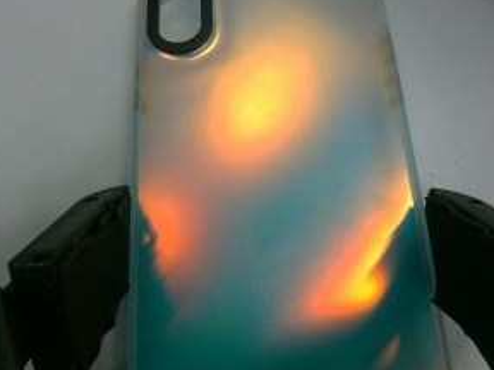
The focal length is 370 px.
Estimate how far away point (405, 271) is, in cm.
8.1
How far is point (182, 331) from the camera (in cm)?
7.7
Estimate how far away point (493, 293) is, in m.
0.068
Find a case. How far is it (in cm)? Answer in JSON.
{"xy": [283, 312], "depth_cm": 7.7}
